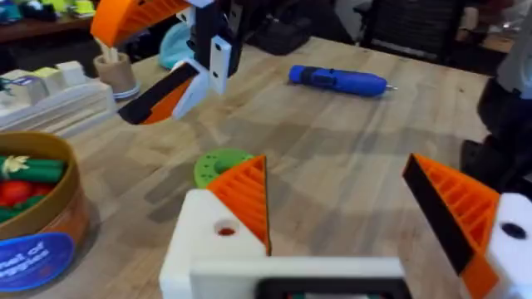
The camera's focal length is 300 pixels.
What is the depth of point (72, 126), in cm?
47.2
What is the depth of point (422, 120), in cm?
58.4
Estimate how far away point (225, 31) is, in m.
0.28
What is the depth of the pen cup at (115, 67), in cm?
51.4
